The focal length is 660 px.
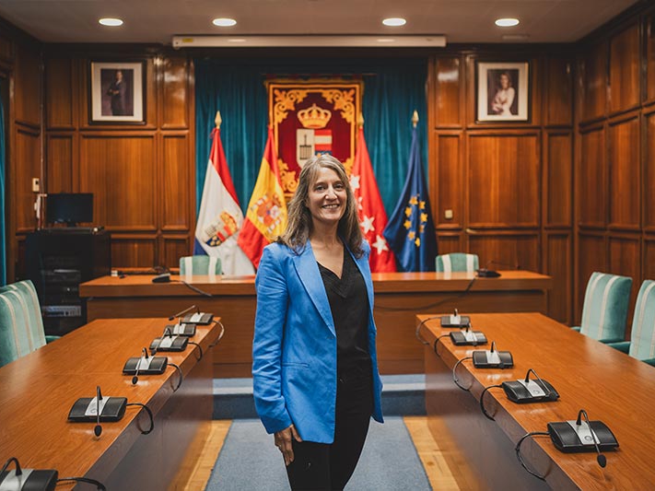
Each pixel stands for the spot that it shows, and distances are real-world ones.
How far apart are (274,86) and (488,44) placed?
2.25 m

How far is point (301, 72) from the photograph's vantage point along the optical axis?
6.92 metres

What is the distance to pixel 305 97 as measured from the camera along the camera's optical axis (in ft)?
22.7

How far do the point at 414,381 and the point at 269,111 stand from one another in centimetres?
347

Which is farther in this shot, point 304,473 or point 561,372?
point 561,372

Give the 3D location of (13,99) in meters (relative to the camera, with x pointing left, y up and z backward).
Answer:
(2.86, 1.32, -6.04)

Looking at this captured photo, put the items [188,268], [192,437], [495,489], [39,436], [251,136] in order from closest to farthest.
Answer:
1. [39,436]
2. [495,489]
3. [192,437]
4. [188,268]
5. [251,136]

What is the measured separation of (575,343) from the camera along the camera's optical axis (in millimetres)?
3123

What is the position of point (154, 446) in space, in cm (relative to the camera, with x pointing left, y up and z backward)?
(64, -74, -246)

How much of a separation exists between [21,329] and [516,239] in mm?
5128

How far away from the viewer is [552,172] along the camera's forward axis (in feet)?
23.0

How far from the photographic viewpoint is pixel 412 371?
4799 millimetres

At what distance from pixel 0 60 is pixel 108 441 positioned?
16.7 ft

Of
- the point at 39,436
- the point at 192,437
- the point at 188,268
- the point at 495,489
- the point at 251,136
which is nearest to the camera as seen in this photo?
the point at 39,436

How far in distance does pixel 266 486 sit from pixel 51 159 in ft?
15.9

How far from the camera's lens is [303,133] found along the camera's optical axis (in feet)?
22.7

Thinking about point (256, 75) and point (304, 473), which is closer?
point (304, 473)

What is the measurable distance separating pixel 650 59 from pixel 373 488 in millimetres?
4293

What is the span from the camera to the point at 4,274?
5.83m

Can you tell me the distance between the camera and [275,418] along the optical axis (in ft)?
5.98

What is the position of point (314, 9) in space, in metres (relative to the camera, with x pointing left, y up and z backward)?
(0.11, 2.00, -5.64)

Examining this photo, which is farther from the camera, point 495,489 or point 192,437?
point 192,437

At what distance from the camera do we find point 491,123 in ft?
22.7
